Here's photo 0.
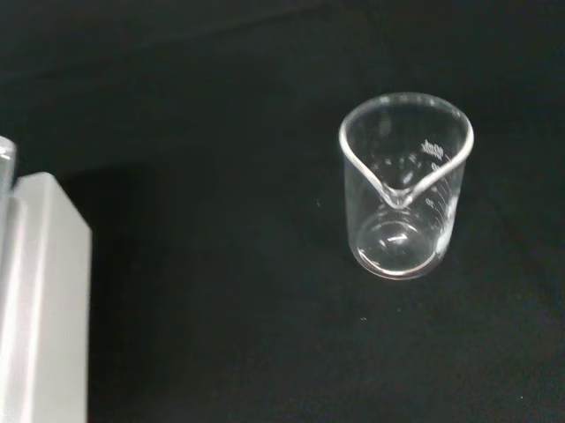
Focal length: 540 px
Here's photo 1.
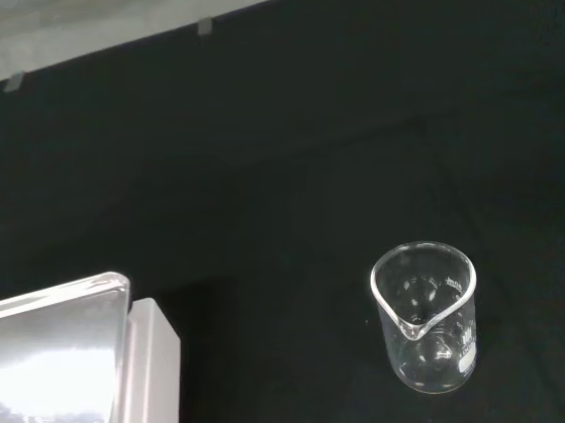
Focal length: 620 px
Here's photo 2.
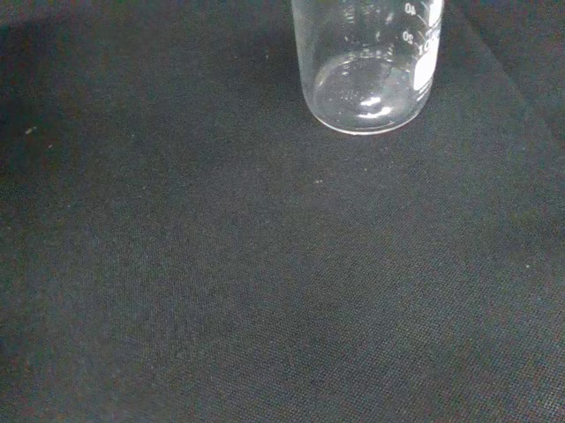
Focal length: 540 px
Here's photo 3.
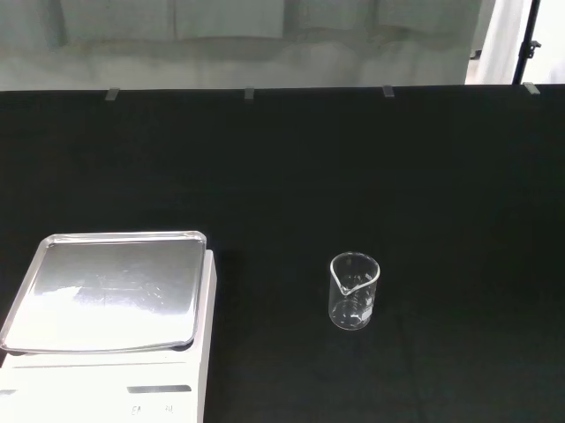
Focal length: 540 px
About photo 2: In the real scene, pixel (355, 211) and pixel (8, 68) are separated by 18 cm, point to point.
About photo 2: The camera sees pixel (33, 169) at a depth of 21 cm.
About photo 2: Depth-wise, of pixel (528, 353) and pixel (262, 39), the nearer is pixel (528, 353).
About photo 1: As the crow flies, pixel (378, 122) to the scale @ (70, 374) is 34 cm.
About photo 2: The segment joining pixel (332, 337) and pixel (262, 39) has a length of 15 cm.
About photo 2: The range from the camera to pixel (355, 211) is 18 cm.
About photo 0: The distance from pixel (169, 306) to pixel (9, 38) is 32 cm.
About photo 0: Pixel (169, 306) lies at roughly 27 cm from the camera.
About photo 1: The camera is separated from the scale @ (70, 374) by 33 cm.
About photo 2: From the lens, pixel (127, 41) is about 26 cm away.
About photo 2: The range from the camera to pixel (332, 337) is 16 cm.
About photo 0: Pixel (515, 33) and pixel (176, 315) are 30 cm apart.
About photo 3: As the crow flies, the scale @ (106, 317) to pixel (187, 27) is 84 cm.
